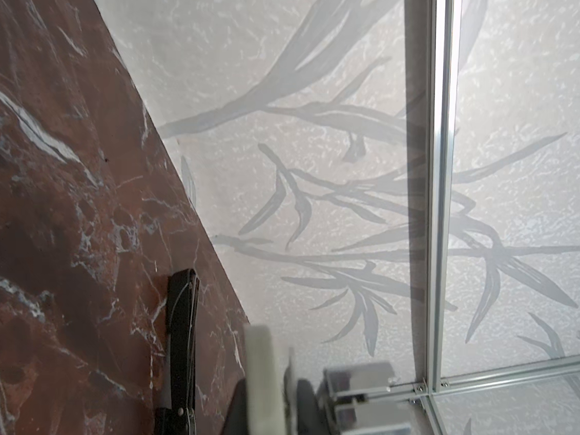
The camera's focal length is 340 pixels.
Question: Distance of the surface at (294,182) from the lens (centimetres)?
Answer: Roughly 56.8 cm from the viewpoint.

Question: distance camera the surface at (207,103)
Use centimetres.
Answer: It's 47.9 cm away.

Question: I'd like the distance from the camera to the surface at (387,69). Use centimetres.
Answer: I'd estimate 47.0 cm.

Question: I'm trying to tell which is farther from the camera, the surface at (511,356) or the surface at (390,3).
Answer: The surface at (511,356) is further away.

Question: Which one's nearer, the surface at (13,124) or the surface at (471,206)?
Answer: The surface at (13,124) is nearer.

